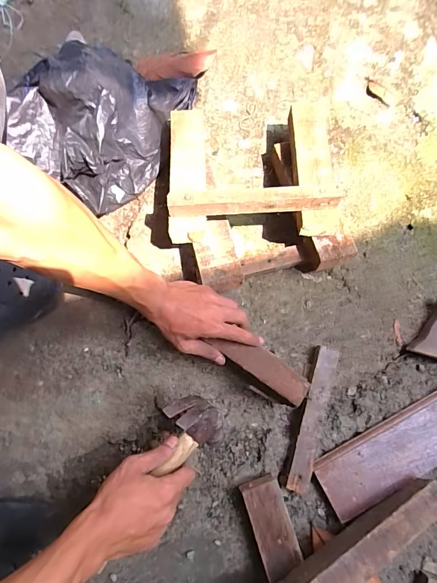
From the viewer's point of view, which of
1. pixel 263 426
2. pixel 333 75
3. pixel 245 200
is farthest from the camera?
pixel 333 75

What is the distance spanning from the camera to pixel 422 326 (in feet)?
1.85

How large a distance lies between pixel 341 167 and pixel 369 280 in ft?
0.68

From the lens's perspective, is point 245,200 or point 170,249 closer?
point 245,200

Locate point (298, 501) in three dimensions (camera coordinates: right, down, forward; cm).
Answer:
(11.6, 30.4, 51.8)

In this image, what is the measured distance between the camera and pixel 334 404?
55.7cm

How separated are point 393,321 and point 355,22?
596 millimetres

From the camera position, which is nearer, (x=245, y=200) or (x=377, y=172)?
(x=245, y=200)

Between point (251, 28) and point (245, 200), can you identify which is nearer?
point (245, 200)

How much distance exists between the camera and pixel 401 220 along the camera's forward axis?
0.61 m

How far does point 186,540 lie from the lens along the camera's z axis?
19.56 inches

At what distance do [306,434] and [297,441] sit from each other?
0.055 ft

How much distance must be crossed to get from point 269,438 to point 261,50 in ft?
2.28

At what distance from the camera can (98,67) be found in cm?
56.8

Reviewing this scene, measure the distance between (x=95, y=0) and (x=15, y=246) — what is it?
2.268 feet

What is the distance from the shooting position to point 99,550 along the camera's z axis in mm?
344

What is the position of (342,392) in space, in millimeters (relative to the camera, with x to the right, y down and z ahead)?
(195, 159, 560)

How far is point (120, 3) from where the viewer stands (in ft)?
2.29

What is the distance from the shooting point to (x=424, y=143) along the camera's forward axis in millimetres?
647

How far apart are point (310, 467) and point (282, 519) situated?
7.7cm

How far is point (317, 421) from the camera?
51.8 centimetres

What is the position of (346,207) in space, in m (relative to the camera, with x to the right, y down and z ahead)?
(0.220, -0.143, 0.613)

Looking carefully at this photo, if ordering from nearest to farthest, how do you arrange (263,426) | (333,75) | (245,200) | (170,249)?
(245,200)
(263,426)
(170,249)
(333,75)
